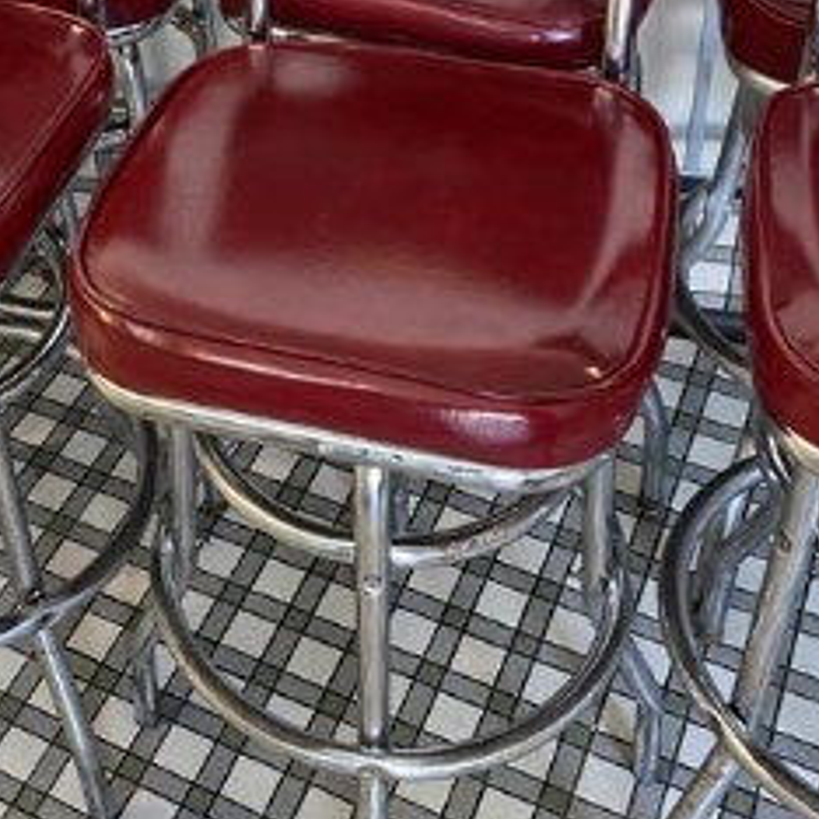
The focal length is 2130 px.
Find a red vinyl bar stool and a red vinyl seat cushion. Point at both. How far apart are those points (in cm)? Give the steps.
Red vinyl bar stool: pixel (407, 155), depth ≈ 152.6 cm
Red vinyl seat cushion: pixel (390, 253), depth ≈ 143.3 cm
Offset in the image plane ≈ 6.8 cm
Depth offset = 152.6 - 143.3 = 9.3 cm
Straight-line distance = √(offset in the image plane² + depth offset²) = √(6.8² + 9.3²) = 11.5 cm
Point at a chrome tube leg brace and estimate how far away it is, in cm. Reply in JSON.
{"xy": [369, 726], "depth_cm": 154.6}
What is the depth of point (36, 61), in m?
1.682
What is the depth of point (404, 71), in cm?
163.1
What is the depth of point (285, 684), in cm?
187.2
